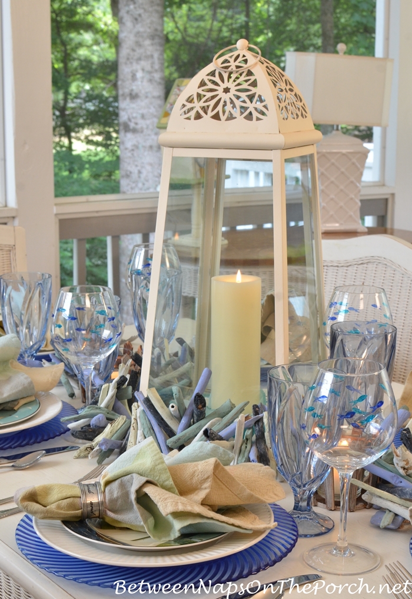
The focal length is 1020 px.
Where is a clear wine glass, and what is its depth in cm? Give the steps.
Location: (348, 442)
Opposite edges: (341, 573), (353, 359)
Apparent size = √((353 - 341)² + (573 - 359)²) = 214 px
Real size ≈ 23.9 cm
Depth = focal length × real size / apparent size = 1020 × 23.9 / 214 = 113.9 cm
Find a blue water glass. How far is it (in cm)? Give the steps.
Location: (296, 444)
Opposite edges: (283, 365), (312, 535)
Apparent size = √((312 - 283)² + (535 - 365)²) = 172 px
Real size ≈ 20.6 cm
Depth = focal length × real size / apparent size = 1020 × 20.6 / 172 = 122.2 cm
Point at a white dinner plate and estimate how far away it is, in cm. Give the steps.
Location: (153, 559)
Opposite edges: (47, 543), (265, 536)
Apparent size = √((265 - 47)² + (543 - 536)²) = 218 px
Real size ≈ 23.8 cm
Depth = focal length × real size / apparent size = 1020 × 23.8 / 218 = 111.4 cm
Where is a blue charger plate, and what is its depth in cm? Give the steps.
Location: (169, 574)
Opposite edges: (32, 562), (291, 549)
Apparent size = √((291 - 32)² + (562 - 549)²) = 259 px
Real size ≈ 28.2 cm
Depth = focal length × real size / apparent size = 1020 × 28.2 / 259 = 111.1 cm
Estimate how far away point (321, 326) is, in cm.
159.9
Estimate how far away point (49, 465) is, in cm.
141.0
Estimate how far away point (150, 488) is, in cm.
113.6
